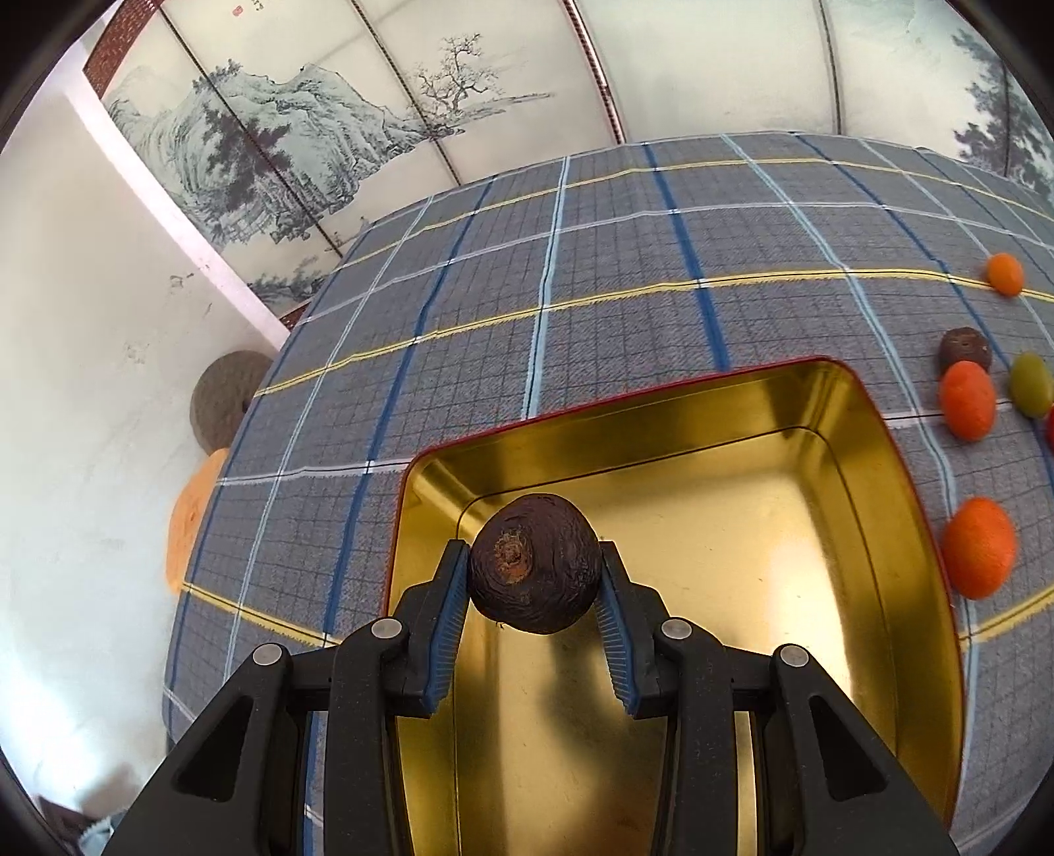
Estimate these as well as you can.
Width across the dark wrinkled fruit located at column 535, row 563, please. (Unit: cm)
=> roughly 3.4 cm
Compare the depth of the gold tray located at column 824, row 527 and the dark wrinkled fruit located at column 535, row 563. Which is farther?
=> the gold tray
